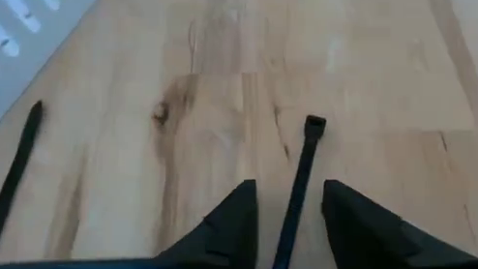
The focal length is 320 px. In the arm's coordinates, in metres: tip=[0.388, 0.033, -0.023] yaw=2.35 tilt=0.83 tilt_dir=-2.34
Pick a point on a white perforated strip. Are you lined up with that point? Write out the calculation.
White perforated strip: pixel (6, 12)
Spot straight below the gripper: (296, 199)
Error right in the image ≈ -0.113 m
Error up in the image ≈ 0.069 m
Image right, in the arm's axes = (cos(yaw), sin(yaw)) = (cos(2.35), sin(2.35)) = (-0.703, 0.711)
Image up, in the arm's axes = (-sin(yaw), cos(yaw)) = (-0.711, -0.703)
Move = error right × image right + error up × image up = -0.113 × (-0.703, 0.711) + 0.069 × (-0.711, -0.703) = (0.030, -0.129) m
Target = tip + move = (0.388, 0.033) + (0.030, -0.129) = (0.418, -0.096) m
Length of the move = √(0.030² + (-0.129)²) = 0.132 m
Lined up (within 0.02 m)? 0.132 ≥ 0.02, so no
